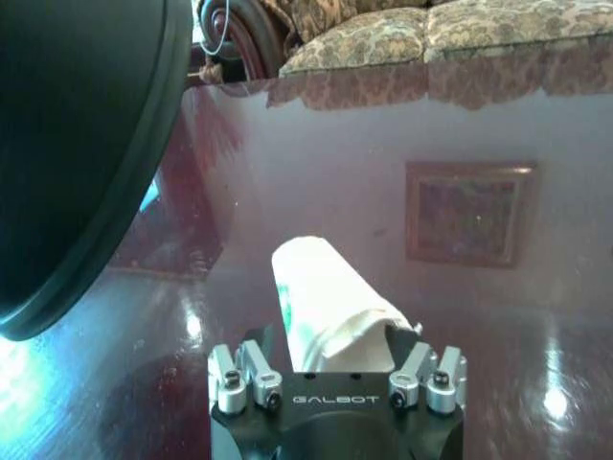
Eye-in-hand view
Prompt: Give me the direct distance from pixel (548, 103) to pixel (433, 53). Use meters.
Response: Roughly 0.570 m

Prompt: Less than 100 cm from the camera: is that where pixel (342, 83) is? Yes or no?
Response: Yes

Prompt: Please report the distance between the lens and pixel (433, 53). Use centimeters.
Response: Roughly 99.8 cm

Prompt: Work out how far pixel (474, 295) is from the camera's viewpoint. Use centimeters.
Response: Roughly 27.1 cm

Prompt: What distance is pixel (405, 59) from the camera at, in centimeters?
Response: Roughly 103.1 cm

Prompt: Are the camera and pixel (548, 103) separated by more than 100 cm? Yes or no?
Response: No

